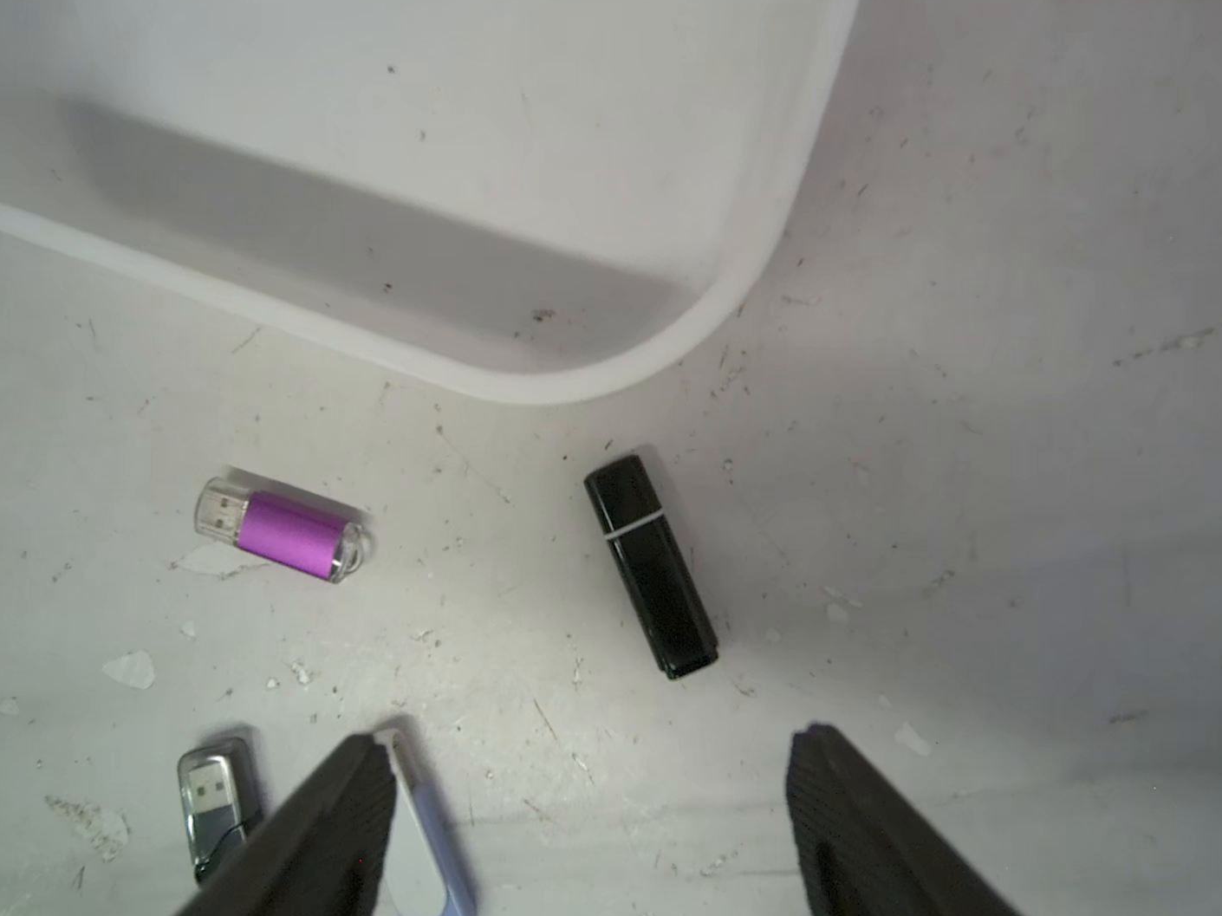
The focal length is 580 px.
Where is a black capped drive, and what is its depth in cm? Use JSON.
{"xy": [651, 563], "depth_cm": 16.2}
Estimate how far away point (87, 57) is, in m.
0.202
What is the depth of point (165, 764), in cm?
18.5
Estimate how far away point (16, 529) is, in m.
0.196
